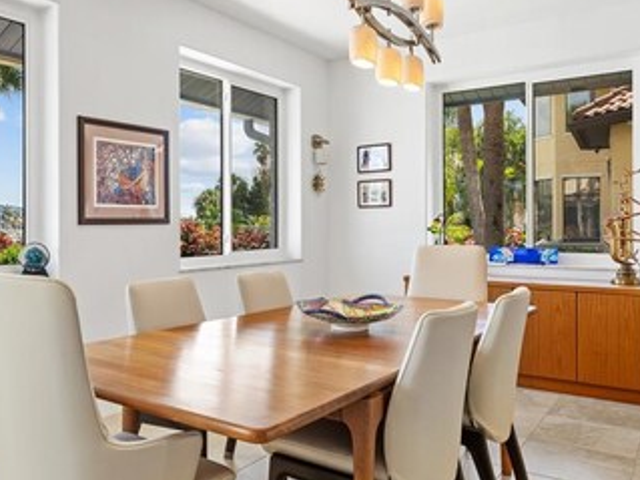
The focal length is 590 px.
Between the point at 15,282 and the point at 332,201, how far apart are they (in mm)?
4556

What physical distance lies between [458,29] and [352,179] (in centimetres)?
151

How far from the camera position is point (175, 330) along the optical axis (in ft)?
7.40

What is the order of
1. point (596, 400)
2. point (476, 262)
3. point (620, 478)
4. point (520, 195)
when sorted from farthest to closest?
point (520, 195)
point (596, 400)
point (476, 262)
point (620, 478)

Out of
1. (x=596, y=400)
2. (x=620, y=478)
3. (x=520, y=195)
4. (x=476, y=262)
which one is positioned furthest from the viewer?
(x=520, y=195)

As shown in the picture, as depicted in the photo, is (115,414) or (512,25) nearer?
(115,414)

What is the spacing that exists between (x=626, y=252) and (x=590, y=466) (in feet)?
6.31

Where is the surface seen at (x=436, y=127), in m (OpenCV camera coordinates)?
(0.97, -0.97, 5.28)

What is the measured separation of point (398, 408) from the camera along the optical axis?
1.61 meters

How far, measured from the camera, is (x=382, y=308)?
2427 mm

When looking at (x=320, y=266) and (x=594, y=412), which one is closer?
(x=594, y=412)

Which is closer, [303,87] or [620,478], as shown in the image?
[620,478]

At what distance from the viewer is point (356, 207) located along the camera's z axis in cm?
547

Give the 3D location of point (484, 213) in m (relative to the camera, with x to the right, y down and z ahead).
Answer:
(1.32, -0.22, 5.12)

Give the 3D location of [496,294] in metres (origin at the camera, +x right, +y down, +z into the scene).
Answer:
(1.24, 0.39, 4.48)

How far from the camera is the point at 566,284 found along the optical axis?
433cm

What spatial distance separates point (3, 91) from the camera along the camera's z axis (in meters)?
2.96

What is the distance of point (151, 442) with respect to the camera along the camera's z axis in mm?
1272

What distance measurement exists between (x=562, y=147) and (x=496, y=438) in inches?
128

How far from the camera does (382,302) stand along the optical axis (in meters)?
2.70

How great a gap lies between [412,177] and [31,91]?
3.19 metres

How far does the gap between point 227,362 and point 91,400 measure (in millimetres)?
628

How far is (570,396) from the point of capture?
13.7ft
